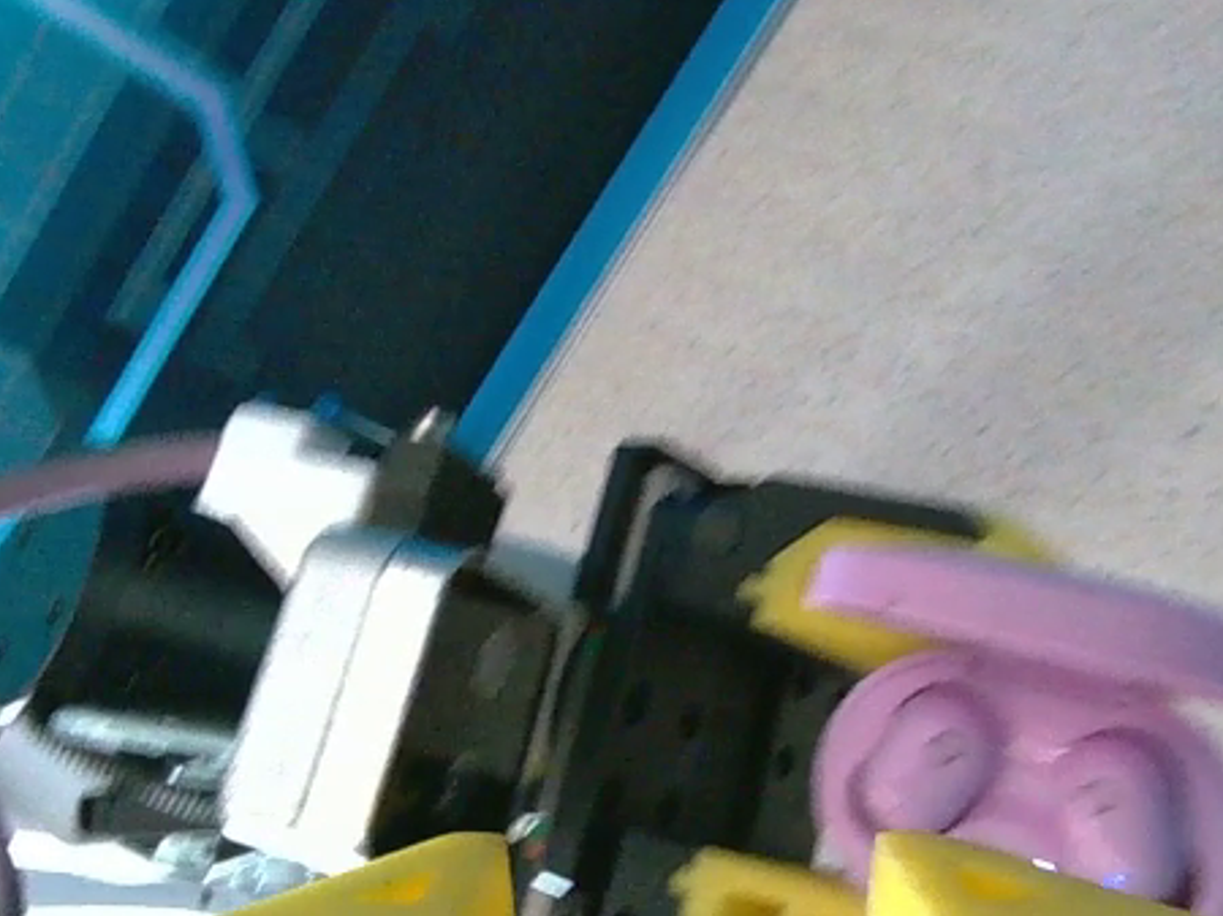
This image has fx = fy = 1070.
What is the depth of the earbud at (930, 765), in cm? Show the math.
True size ≈ 1.5 cm
Endpoints: (885, 735), (978, 797)
Size in the image = √((978 − 885)² + (797 − 735)²) = 112 px
Distance from the camera = focal length × true size ÷ size in the image = 1070 × 1.5 ÷ 112 = 14.3 cm
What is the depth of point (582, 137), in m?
0.767
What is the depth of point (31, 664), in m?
0.195
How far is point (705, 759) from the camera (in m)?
0.197
